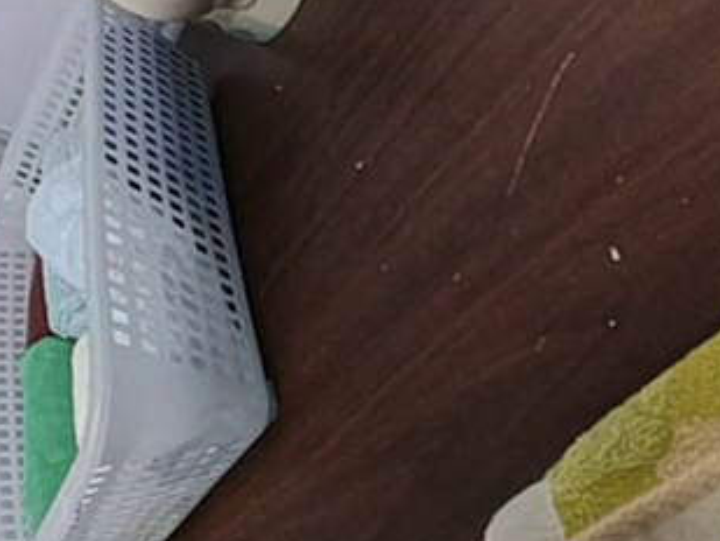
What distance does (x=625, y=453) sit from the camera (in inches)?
8.34

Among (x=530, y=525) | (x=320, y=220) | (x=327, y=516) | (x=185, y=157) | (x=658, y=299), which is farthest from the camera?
(x=185, y=157)

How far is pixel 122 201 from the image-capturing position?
1.180 ft

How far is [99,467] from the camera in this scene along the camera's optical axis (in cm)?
29.2

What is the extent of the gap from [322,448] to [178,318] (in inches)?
3.40

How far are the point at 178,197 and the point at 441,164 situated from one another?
0.163 meters

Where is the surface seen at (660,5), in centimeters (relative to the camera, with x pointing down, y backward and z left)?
(-8.7, -23.3, -9.6)

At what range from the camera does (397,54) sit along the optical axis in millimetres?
349

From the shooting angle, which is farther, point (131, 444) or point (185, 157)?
point (185, 157)

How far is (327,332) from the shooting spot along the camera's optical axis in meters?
0.352

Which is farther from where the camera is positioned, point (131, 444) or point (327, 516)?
point (327, 516)

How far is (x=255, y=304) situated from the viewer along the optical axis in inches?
16.25

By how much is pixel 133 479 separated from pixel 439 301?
158mm

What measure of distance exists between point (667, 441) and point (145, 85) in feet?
1.154

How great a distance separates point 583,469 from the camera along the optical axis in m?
0.223

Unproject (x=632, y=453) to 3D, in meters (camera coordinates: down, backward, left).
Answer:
(0.053, -0.210, -0.076)

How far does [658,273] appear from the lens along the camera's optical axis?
0.718 ft

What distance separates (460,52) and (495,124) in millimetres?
45

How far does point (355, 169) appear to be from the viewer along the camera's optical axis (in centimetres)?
35.7

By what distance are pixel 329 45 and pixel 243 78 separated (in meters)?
0.100

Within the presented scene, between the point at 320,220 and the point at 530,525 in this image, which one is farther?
the point at 320,220

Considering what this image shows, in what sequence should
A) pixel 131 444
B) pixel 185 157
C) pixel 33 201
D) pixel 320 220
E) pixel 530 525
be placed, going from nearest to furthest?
pixel 530 525 < pixel 131 444 < pixel 320 220 < pixel 33 201 < pixel 185 157

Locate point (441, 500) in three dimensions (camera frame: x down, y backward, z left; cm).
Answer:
(8.4, -27.7, -2.8)
